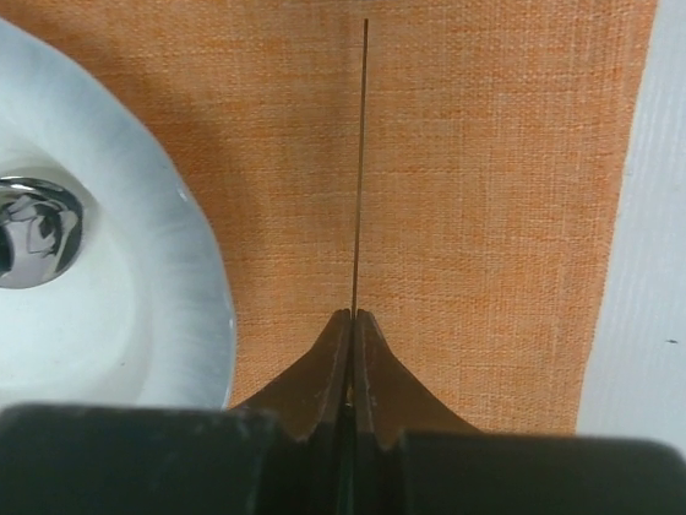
distance from camera to the spot at pixel (x=668, y=384) - 0.210 m.
sensor-to-spot at pixel (x=216, y=16) distance - 0.167 m.
the spot at pixel (x=455, y=316) z distance from camera - 0.192 m.
sensor-to-spot at pixel (x=92, y=55) distance - 0.173 m.
the spot at pixel (x=216, y=16) / the spot at pixel (x=415, y=98) distance - 0.076 m.
